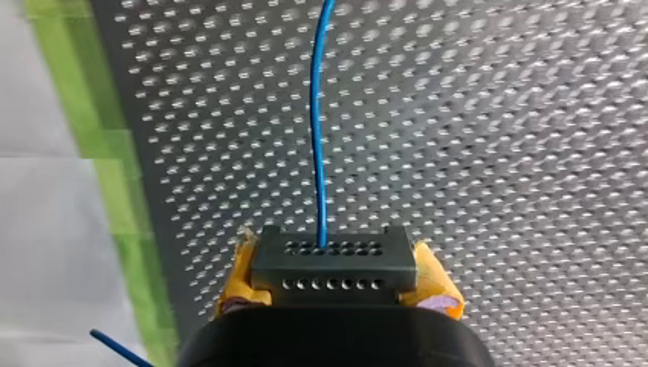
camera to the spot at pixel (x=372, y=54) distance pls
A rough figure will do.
Roughly 36 centimetres.
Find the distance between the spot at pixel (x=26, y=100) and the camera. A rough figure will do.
Roughly 39 centimetres.
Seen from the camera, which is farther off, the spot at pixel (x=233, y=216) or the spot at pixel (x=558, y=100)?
The spot at pixel (x=233, y=216).
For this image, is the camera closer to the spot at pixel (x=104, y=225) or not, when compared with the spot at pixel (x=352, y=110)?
No.
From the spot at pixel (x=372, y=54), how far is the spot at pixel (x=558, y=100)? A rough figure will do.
Roughly 15 centimetres.
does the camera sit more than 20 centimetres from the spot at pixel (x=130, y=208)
Yes.
